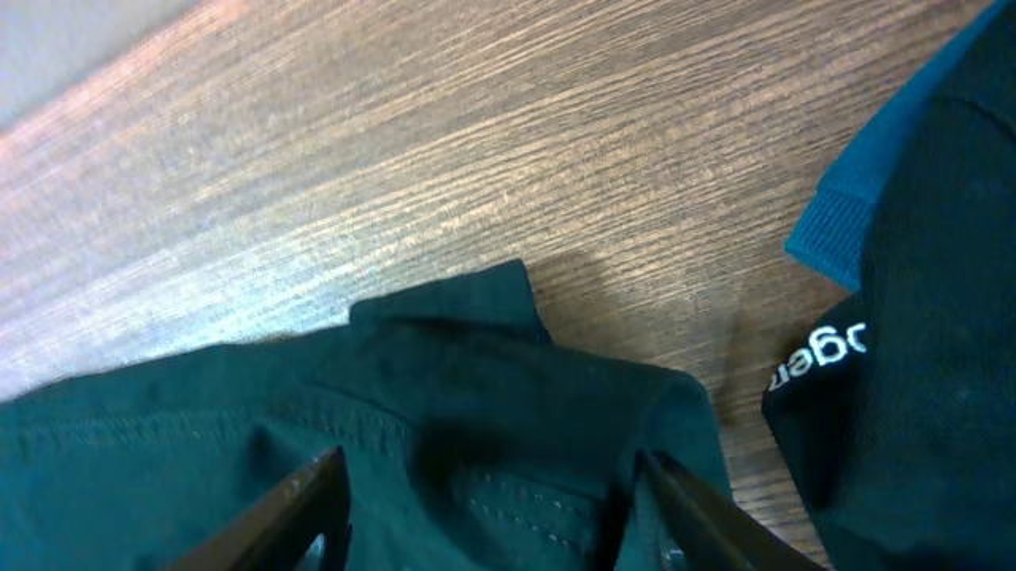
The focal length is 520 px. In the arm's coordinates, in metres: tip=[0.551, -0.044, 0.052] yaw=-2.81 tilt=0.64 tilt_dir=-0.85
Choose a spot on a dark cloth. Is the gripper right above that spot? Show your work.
Dark cloth: pixel (492, 425)
Going straight down, the gripper lands at: (502, 472)
Offset right in the picture ≈ -0.005 m
Offset up in the picture ≈ 0.008 m
Picture right, in the arm's axes = (cos(yaw), sin(yaw)) = (cos(-2.81), sin(-2.81)) = (-0.946, -0.326)
Picture up, in the arm's axes = (-sin(yaw), cos(yaw)) = (0.326, -0.946)
Move = offset right × picture right + offset up × picture up = -0.005 × (-0.946, -0.326) + 0.008 × (0.326, -0.946) = (0.007, -0.006) m
New position = tip + move = (0.551, -0.044) + (0.007, -0.006) = (0.558, -0.050) m
Length of the move = √(0.007² + (-0.006)²) = 0.009 m
Lined up (within 0.02 m)? 0.009 < 0.02, so yes
